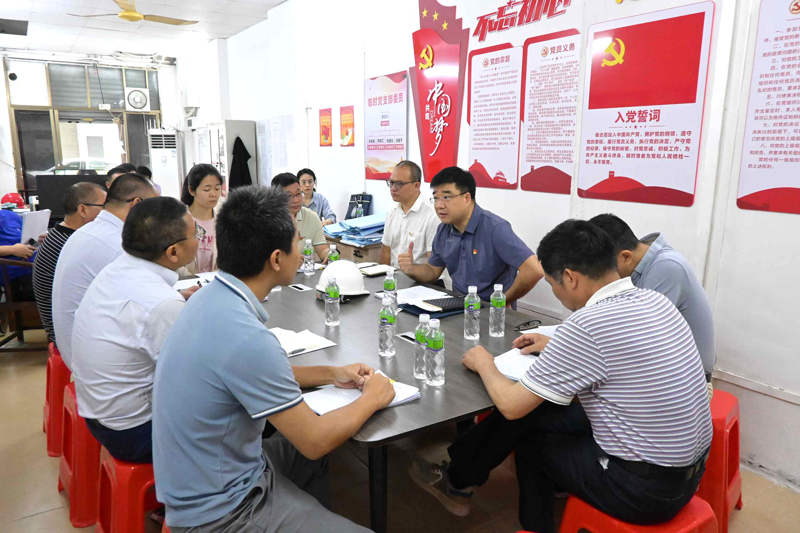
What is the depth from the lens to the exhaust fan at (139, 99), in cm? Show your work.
Edges: (125, 99), (149, 99)
Physical span parallel to the image plane: about 43.3 cm
Apparent span = 149 - 125 = 24 px
Focal length: about 580 px
Distance from the camera = focal length * physical span / apparent span = 580 * 43.3 / 24 = 1046.4 cm
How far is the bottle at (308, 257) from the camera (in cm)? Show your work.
Edges: (308, 238), (308, 275)
Physical span parallel to the image plane: about 20.1 cm
Apparent span = 275 - 238 = 37 px
Distance from the camera = focal length * physical span / apparent span = 580 * 20.1 / 37 = 315.1 cm
